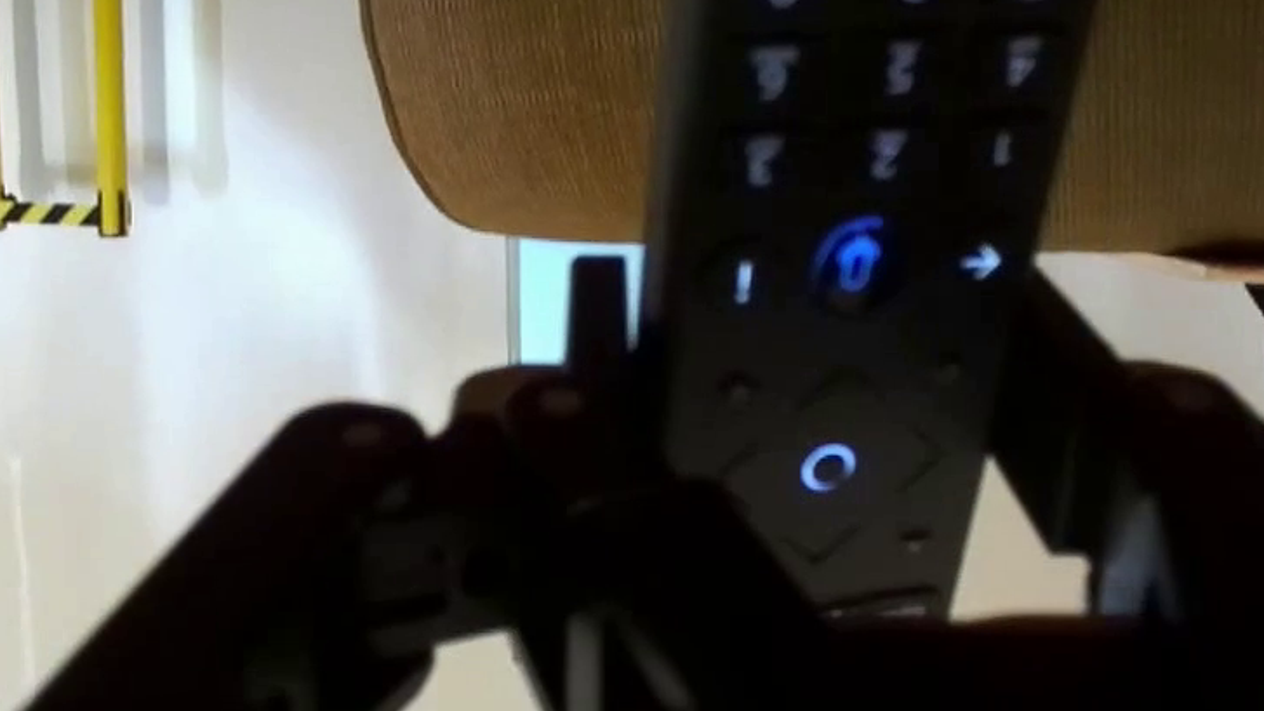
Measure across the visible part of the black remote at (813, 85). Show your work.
Real size ~ 4.4 cm
Edge pixels: (664, 70), (1067, 112)
Apparent size = sqrt((1067 - 664)**2 + (112 - 70)**2) = 405 px
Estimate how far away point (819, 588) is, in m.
0.156
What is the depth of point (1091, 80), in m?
0.535
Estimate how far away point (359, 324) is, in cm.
261.4
